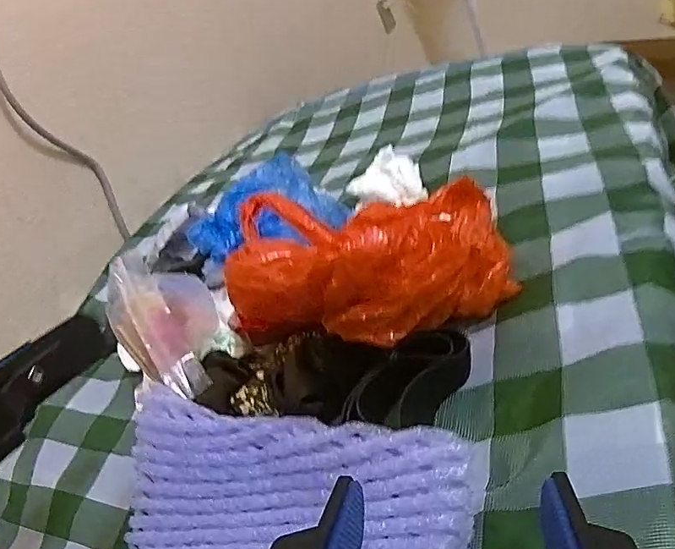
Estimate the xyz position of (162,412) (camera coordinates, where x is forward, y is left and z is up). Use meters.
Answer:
(0.194, 0.071, -0.051)

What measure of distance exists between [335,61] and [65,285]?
0.725 m

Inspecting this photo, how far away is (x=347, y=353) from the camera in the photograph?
199 mm

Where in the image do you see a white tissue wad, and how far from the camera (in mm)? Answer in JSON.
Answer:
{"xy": [392, 178], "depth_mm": 309}

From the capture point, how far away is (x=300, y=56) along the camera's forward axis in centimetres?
86.0

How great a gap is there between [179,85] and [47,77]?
0.640 feet

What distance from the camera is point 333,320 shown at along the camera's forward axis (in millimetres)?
186

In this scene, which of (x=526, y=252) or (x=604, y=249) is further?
(x=526, y=252)

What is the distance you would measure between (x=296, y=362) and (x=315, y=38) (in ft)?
2.830

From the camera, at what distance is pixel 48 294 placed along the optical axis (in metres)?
0.425

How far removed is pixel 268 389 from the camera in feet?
0.686

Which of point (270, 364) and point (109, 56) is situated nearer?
point (270, 364)

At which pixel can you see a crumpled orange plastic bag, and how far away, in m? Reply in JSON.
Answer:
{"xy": [383, 276], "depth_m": 0.177}

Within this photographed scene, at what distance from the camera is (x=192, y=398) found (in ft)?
0.659

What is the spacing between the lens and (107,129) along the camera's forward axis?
501 mm

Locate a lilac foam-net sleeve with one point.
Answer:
(282, 487)

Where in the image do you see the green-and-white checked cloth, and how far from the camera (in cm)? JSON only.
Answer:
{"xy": [578, 335], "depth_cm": 18.1}

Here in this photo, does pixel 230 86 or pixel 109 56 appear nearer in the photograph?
pixel 109 56

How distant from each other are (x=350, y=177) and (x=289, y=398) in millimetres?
248

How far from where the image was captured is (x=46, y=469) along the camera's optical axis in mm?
265

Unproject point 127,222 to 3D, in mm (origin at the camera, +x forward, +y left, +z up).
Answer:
(518, 222, 61)
